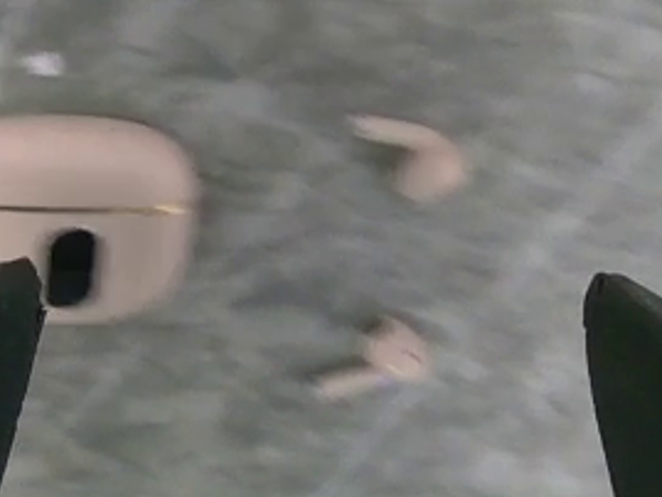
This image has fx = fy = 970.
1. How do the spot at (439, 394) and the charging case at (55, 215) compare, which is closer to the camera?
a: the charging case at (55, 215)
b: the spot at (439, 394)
a
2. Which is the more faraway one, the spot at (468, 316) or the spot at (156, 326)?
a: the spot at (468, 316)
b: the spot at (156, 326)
a
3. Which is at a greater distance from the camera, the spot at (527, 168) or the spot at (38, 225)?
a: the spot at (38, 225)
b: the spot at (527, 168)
b
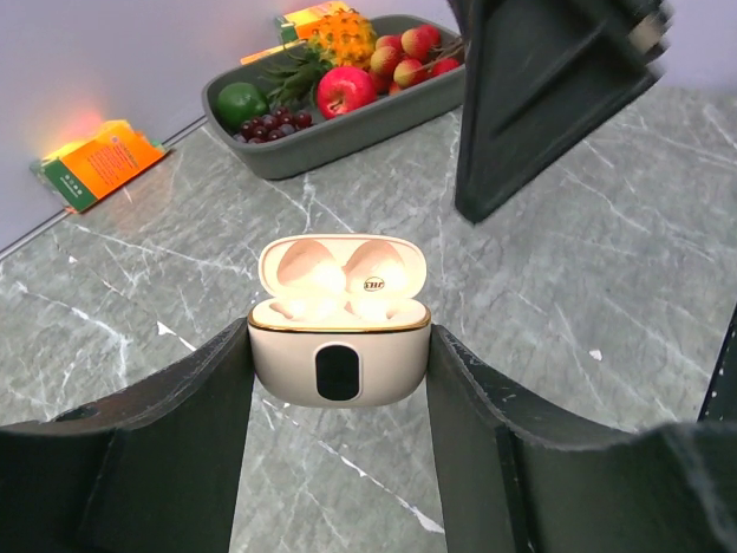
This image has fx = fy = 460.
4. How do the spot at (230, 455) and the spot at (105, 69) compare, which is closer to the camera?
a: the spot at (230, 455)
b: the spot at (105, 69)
a
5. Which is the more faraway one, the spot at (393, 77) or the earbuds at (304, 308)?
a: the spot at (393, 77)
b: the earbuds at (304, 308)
a
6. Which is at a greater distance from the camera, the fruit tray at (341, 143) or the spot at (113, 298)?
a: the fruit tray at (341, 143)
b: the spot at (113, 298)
a
